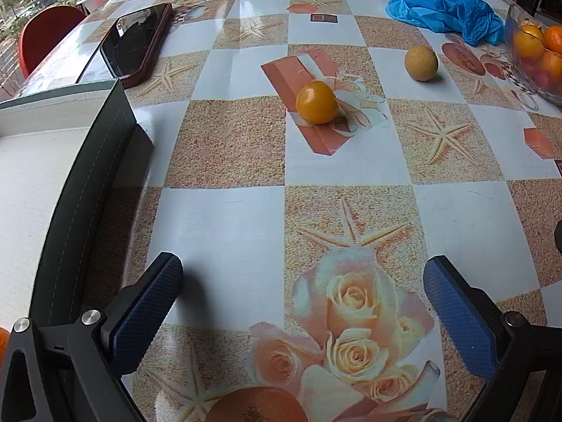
Q: If the round tan fruit at (421, 63) and the dark phone traded places in a tray, with the dark phone moving to where the round tan fruit at (421, 63) is, which way in the image would the dark phone move, right or left?
(A) left
(B) right
A: (B) right
Q: A robot computes the horizontal offset from the small yellow-orange fruit at (316, 102) to the dark phone in image pixels, with x increasing rightward. Is that offset positive or negative?
(A) positive
(B) negative
A: (B) negative
Q: Putting the small yellow-orange fruit at (316, 102) into the spot the round tan fruit at (421, 63) currently occupies means moving it which way in the image, left or right?
(A) left
(B) right
A: (B) right
